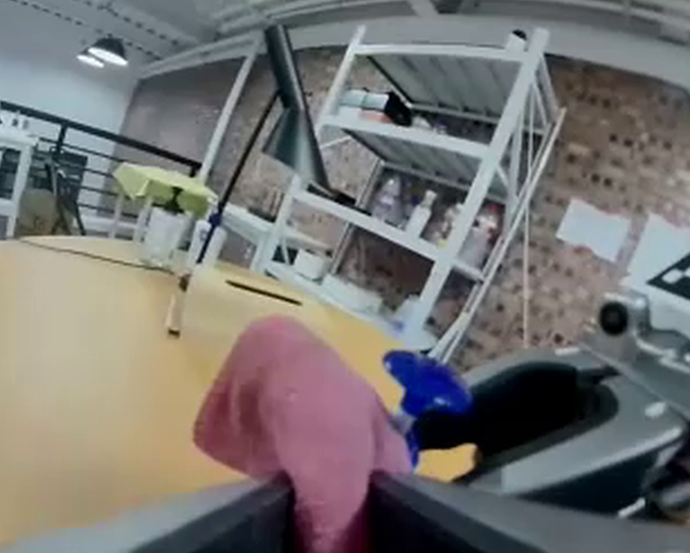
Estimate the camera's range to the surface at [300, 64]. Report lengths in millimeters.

2862 mm.

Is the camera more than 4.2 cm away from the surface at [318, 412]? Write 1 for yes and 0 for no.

1

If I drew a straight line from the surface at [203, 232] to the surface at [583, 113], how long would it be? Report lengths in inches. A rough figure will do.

73 in.

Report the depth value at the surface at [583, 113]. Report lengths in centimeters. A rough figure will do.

147 cm.

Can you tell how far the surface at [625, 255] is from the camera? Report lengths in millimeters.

1304 mm.

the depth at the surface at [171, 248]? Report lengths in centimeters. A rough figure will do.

63 cm.

